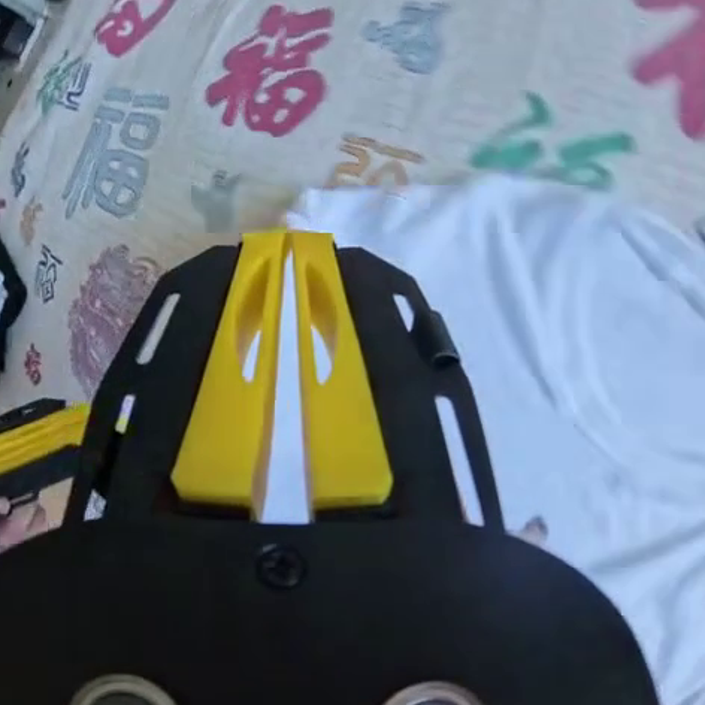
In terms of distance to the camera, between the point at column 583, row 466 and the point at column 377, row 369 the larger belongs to the point at column 583, row 466.
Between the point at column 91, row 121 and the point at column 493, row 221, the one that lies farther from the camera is the point at column 91, row 121.
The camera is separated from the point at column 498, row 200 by 9.5 inches.
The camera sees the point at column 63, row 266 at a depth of 15.3 inches.
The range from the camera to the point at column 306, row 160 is 11.2 inches.
